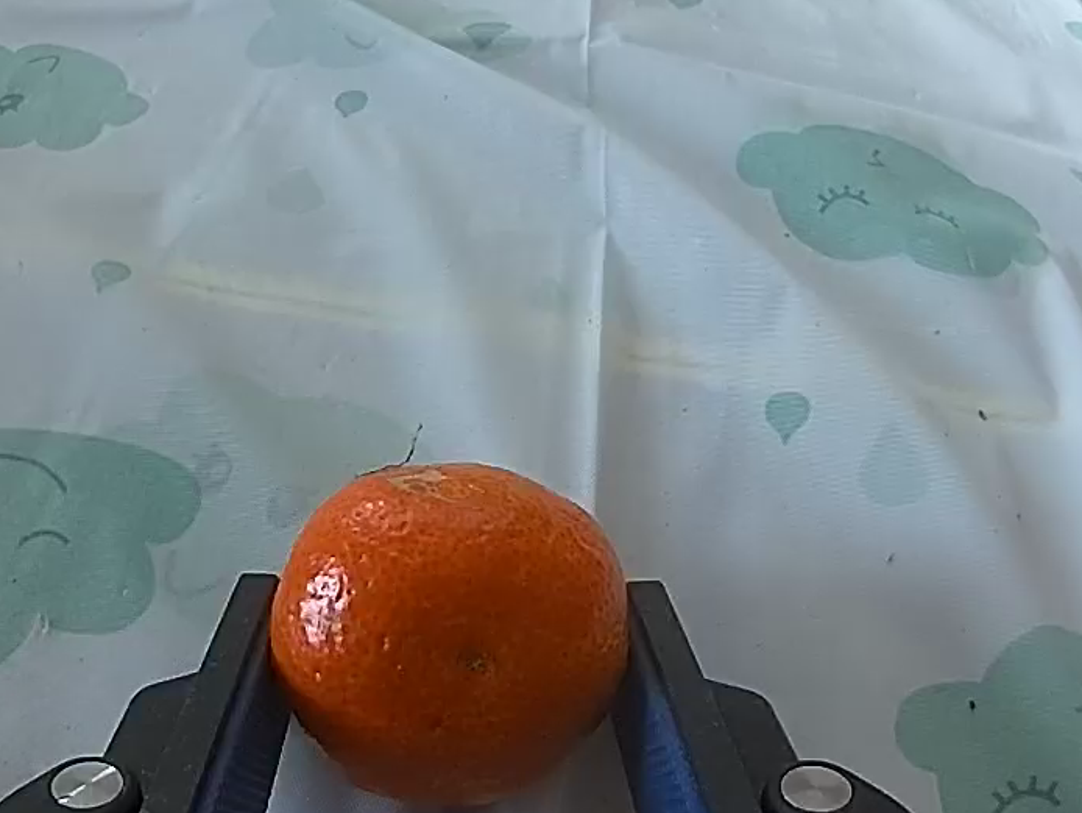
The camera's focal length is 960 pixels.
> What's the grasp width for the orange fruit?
0.038 m
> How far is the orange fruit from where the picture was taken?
0.094 m
